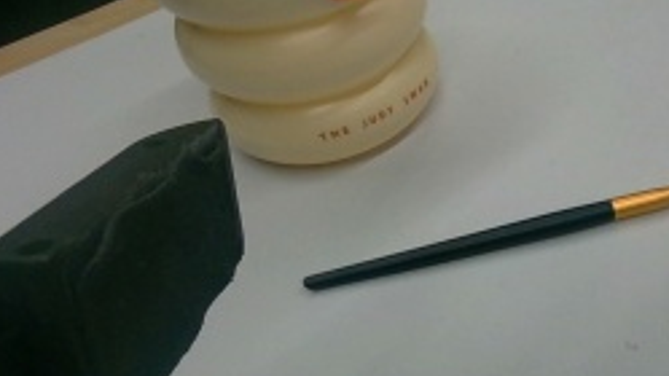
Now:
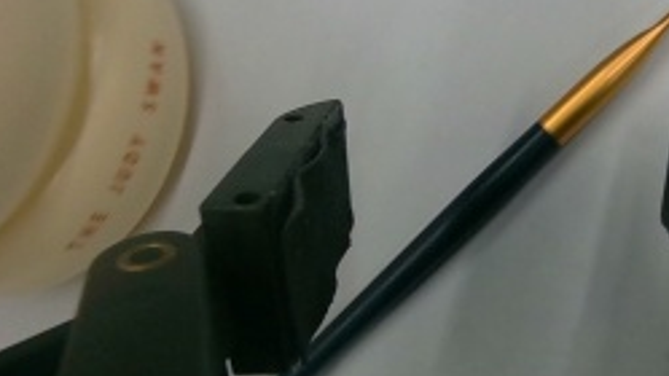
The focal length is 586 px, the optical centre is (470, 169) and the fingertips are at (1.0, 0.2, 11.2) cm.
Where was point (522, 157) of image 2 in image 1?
[587, 215]
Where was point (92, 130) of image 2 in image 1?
[371, 94]
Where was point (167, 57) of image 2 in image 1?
[425, 90]
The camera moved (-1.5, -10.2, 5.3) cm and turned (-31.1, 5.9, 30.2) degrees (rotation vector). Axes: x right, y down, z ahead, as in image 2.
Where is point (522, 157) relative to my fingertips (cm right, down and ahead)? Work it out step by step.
Match in image 1: (587, 215)
Lens distortion: small
Corrected for the turn = (587, 215) rotated by (31.1, -5.9, -30.2) degrees = (456, -168)
Disparity in y = -168 − 157 = -325 px
Pixels from centre = -168 − 169 = -337 px
Depth = (focal length × move down − pixels from centre × move ahead) ÷ disparity = (586 × (-10.2) − (-337) × 5.3) ÷ (-325) = (-5977.2 − (-1786.1)) ÷ (-325) = -4191.1 ÷ (-325) = 12.9 cm
Right of the camera = (x − centre x) × depth ÷ focal length = (522 − 470) × 12.9 ÷ 586 = 1.1 cm
Down from the camera = (y − centre y) × depth ÷ focal length = (157 − 169) × 12.9 ÷ 586 = -0.3 cm
From the fingertips = (right, down, depth) − fingertips = (1.1, -0.3, 12.9) − (1.0, 0.2, 11.2) = (0.1, -0.5, 1.7) cm
Is that point where the fingertips would close? no
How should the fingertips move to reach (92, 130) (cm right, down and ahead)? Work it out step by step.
Match in image 1: (371, 94)
Lens distortion: small
Corrected for the turn = (371, 94) rotated by (31.1, -5.9, -30.2) degrees = (151, -180)
Disparity in y = -180 − 130 = -310 px
Pixels from centre = -180 − 169 = -349 px
Depth = (focal length × move down − pixels from centre × move ahead) ÷ disparity = (586 × (-10.2) − (-349) × 5.3) ÷ (-310) = (-5977.2 − (-1849.7)) ÷ (-310) = -4127.5 ÷ (-310) = 13.3 cm
Right of the camera = (x − centre x) × depth ÷ focal length = (92 − 470) × 13.3 ÷ 586 = -8.6 cm
Down from the camera = (y − centre y) × depth ÷ focal length = (130 − 169) × 13.3 ÷ 586 = -0.9 cm
From the fingertips = (right, down, depth) − fingertips = (-8.6, -0.9, 13.3) − (1.0, 0.2, 11.2) = (-9.6, -1.1, 2.1) cm
Is that point where the fingertips would close? no
